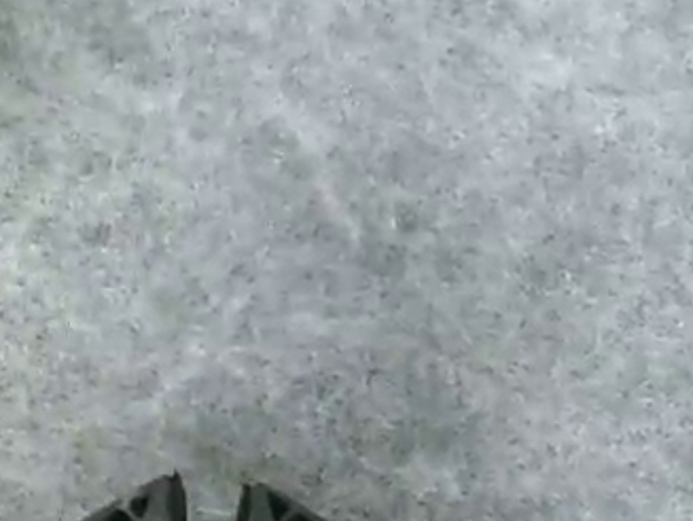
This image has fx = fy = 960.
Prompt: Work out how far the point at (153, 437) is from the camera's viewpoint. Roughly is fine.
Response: Looks like 6 inches.

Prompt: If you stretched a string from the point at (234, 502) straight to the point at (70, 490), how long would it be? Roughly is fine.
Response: That's roughly 1 inch.

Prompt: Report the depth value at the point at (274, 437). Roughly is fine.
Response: Estimated at 7 inches.

